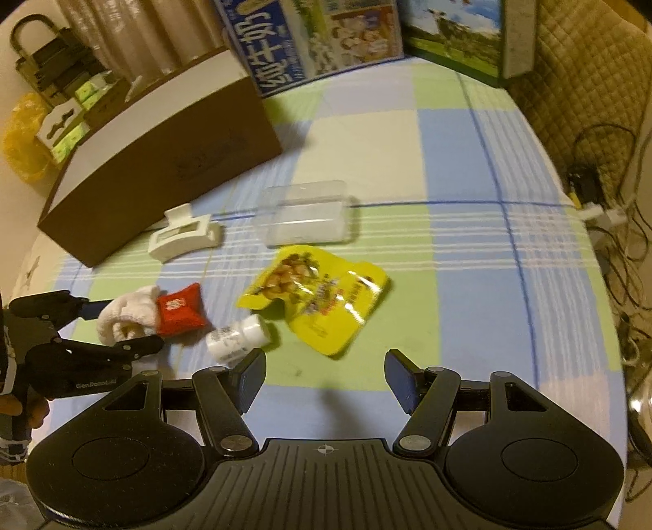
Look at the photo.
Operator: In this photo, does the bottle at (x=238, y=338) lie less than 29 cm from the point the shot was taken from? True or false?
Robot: True
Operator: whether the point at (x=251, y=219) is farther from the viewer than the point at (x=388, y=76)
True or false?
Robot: False
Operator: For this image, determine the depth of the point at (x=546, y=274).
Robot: About 20.8 cm.
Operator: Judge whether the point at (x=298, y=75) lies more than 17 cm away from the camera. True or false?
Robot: True
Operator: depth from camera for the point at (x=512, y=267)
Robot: The camera is 22.0 cm from the point at (x=512, y=267).
